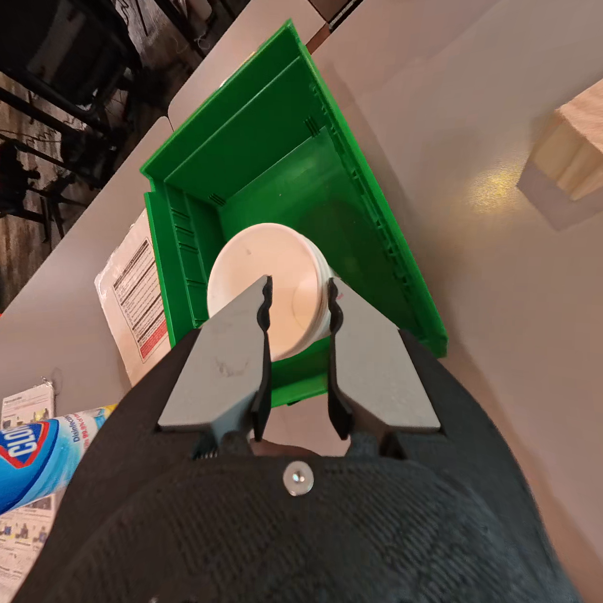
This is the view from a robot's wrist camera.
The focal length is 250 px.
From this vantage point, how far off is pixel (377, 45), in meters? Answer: 0.282 meters.
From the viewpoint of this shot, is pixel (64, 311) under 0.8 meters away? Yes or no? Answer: yes
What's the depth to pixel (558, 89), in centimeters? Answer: It's 20.5 centimeters away.
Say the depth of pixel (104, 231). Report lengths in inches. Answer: Approximately 20.2 inches.
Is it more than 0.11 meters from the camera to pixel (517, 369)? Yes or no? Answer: yes
